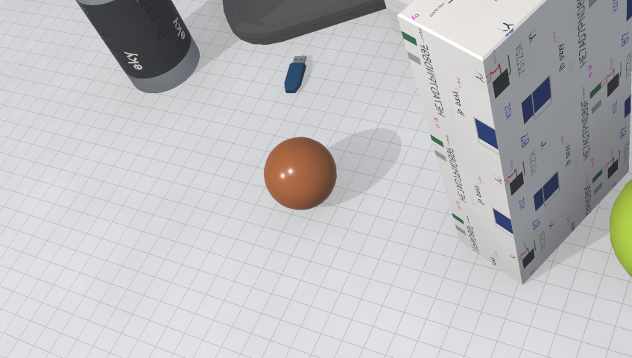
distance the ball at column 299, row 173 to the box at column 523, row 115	14.9 cm.
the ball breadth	3.9 cm.
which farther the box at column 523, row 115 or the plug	The plug.
